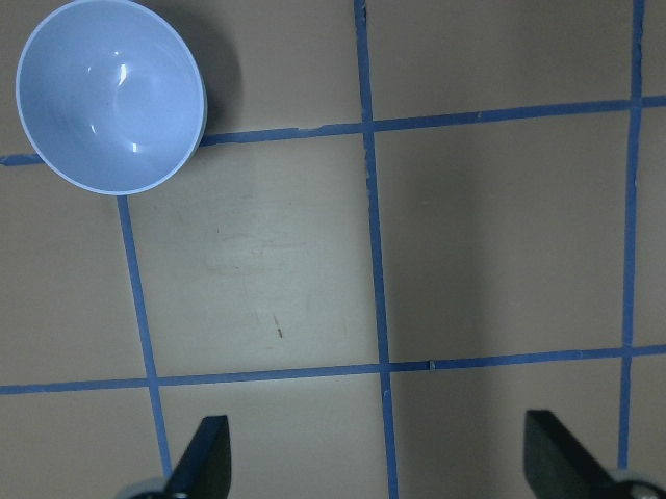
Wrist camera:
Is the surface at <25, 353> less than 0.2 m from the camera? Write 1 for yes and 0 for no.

0

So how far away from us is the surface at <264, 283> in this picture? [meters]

The camera is 0.495 m from the surface at <264, 283>.

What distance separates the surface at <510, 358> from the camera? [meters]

Its depth is about 0.508 m.

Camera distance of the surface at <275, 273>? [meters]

0.492 m, roughly.

